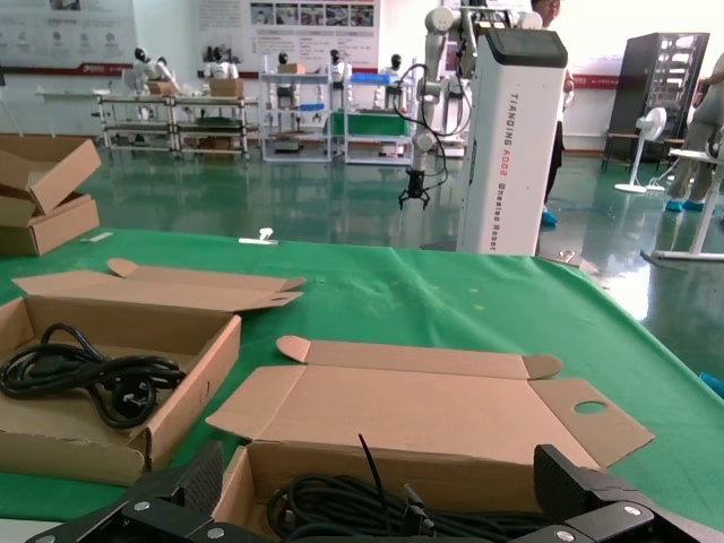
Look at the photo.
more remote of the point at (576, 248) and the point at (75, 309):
The point at (576, 248)
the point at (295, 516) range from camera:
11 inches
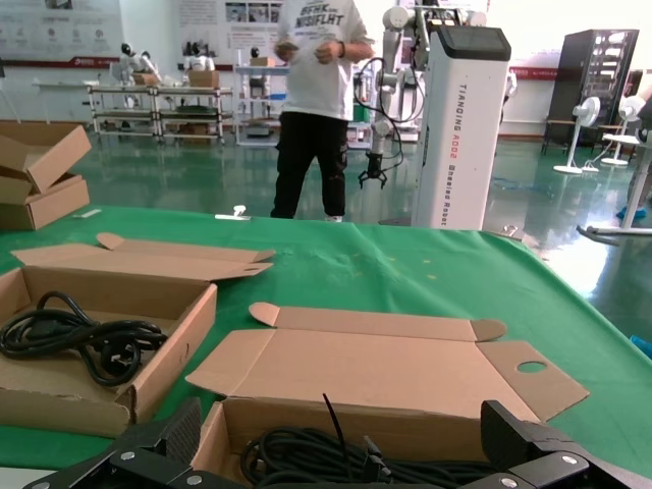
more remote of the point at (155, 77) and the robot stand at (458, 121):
The point at (155, 77)
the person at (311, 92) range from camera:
75 inches
